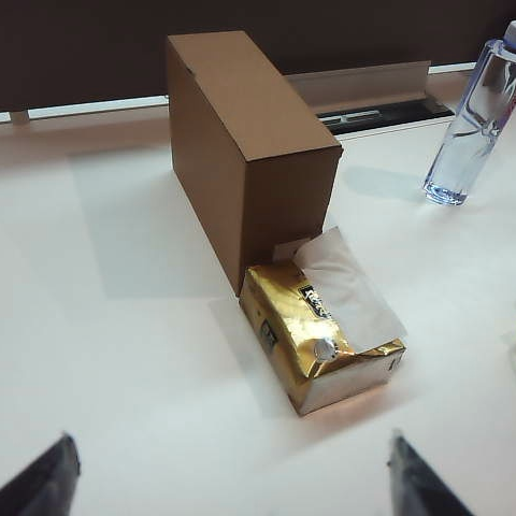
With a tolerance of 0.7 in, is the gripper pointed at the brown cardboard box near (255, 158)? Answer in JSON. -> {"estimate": false}
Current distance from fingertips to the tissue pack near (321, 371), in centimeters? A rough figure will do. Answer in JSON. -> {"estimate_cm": 31}
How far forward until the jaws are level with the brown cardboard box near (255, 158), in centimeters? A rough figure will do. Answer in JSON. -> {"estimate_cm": 32}
